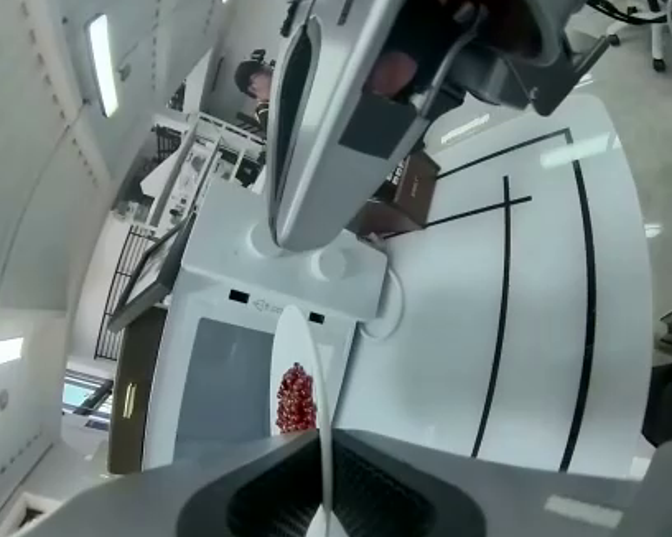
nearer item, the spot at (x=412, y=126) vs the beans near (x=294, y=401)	The spot at (x=412, y=126).
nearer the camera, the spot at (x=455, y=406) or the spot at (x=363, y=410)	The spot at (x=455, y=406).
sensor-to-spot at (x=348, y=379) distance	13.5 in.
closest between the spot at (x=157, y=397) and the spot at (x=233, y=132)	The spot at (x=157, y=397).
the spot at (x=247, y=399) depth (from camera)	9.9 in.
